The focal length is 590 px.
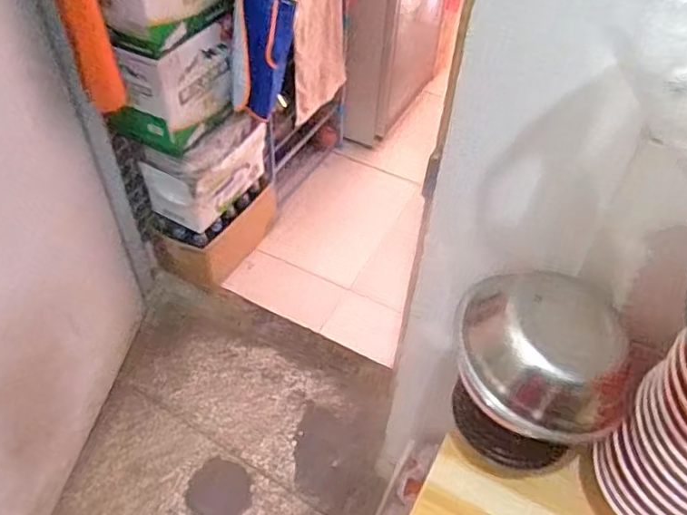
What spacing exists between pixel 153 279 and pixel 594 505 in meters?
1.50

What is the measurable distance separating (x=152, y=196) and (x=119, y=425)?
0.69 meters

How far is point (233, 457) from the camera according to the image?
1.66m

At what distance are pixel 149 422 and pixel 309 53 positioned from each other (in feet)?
4.04

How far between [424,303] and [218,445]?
0.95m

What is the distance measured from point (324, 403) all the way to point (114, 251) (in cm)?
75.4

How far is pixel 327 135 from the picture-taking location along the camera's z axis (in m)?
2.43

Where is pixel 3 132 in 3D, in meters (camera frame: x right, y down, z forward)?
(-0.678, -0.249, 1.176)

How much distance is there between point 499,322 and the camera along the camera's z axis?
0.71 m

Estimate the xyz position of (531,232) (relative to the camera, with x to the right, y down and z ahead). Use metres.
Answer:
(0.261, -0.035, 0.829)

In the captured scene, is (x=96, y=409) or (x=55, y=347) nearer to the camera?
(x=55, y=347)

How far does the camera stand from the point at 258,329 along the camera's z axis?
6.383 feet

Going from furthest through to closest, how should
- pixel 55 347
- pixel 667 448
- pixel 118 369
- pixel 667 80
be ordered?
pixel 118 369 > pixel 55 347 > pixel 667 448 > pixel 667 80

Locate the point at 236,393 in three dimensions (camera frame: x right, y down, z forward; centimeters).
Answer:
(-32.5, 41.1, 180.0)

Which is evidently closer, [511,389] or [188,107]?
[511,389]

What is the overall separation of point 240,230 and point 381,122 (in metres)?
0.91

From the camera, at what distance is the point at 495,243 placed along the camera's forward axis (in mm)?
872

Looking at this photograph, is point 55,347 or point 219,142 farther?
point 219,142

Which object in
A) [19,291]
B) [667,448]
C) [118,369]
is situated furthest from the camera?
[118,369]

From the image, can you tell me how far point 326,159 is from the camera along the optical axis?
8.242 ft

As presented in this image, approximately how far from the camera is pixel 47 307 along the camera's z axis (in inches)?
53.14

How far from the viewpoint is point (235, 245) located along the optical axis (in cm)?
201.5

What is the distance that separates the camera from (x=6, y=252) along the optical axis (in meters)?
1.14
